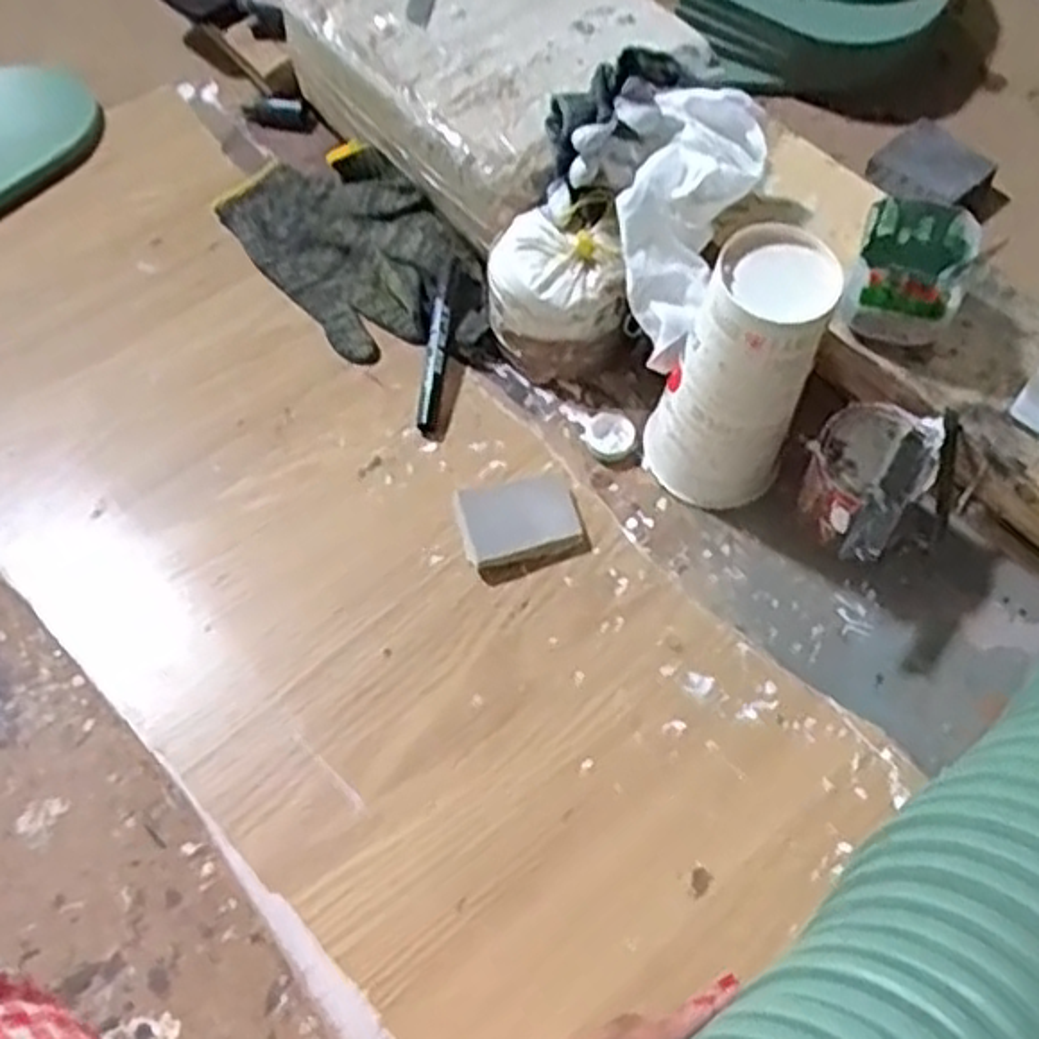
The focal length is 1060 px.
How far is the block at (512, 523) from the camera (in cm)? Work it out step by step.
Edge pixels: (460, 532), (577, 506)
Physical size ≈ 7.1 cm
Size in pixels = √((577 - 460)² + (532 - 506)²) = 120 px
Depth = focal length · physical size / size in pixels = 1060 · 7.1 / 120 = 62.7 cm
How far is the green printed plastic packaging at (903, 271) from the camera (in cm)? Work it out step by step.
Edge pixels: (933, 202), (888, 344)
Physical size ≈ 8.4 cm
Size in pixels = √((933 - 888)² + (344 - 202)²) = 149 px
Depth = focal length · physical size / size in pixels = 1060 · 8.4 / 149 = 59.8 cm
